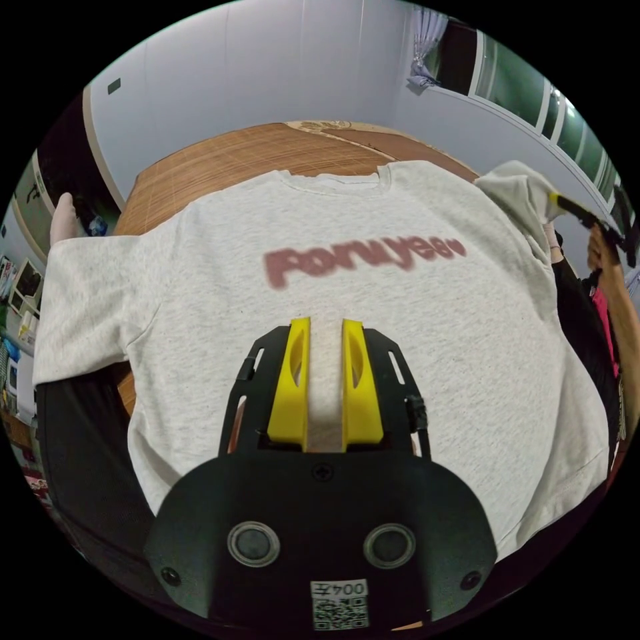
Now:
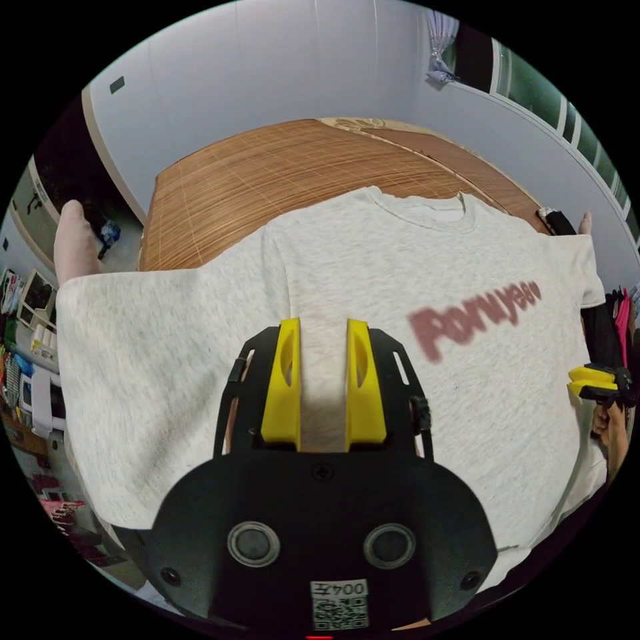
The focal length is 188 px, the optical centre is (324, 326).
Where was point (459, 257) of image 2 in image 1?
[347, 213]
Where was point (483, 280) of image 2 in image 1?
[372, 231]
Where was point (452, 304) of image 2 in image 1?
[318, 246]
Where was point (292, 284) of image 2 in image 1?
[187, 240]
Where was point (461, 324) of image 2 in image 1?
[324, 261]
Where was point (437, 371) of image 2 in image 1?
[280, 296]
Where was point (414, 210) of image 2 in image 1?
[317, 183]
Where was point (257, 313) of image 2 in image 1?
[162, 261]
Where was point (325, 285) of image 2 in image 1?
[208, 239]
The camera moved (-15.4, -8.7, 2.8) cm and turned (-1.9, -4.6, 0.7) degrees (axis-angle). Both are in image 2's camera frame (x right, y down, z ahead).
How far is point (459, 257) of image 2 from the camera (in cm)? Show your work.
Same point in image 1: (347, 213)
Lens distortion: too large to triangulate
Depth ~ 24.0 cm
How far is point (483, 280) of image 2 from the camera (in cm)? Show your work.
Same point in image 1: (372, 231)
Lens distortion: too large to triangulate
Depth ~ 22.4 cm
